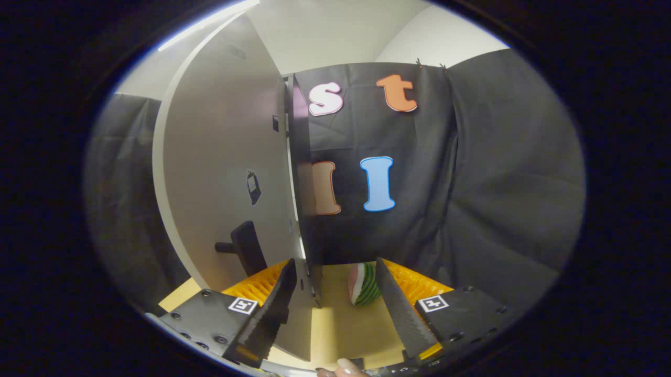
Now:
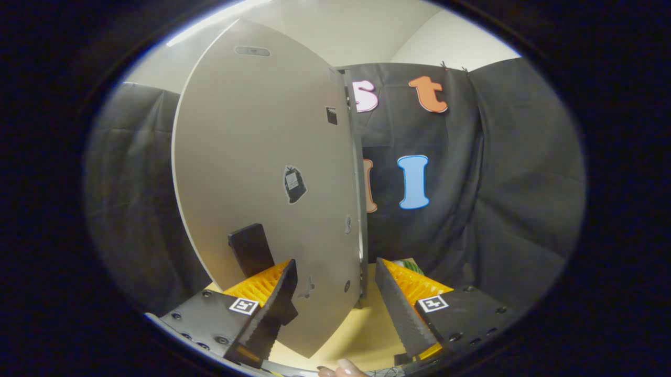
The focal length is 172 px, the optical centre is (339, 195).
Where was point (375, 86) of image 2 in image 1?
[341, 87]
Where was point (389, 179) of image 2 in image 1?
[352, 181]
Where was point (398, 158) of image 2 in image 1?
[360, 160]
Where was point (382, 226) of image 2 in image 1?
[347, 229]
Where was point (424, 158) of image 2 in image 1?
[389, 159]
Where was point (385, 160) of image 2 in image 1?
[347, 162]
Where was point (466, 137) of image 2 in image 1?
[437, 136]
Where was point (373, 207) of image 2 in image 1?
[336, 209]
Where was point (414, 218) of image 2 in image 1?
[380, 221]
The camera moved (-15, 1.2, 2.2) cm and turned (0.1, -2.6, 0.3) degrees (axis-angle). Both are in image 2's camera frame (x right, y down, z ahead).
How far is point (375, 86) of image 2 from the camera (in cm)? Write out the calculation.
In image 1: (341, 87)
Lens distortion: too large to triangulate
Depth ≈ 73.7 cm
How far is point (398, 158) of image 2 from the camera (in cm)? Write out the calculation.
In image 1: (360, 160)
Lens distortion: too large to triangulate
Depth ≈ 81.2 cm
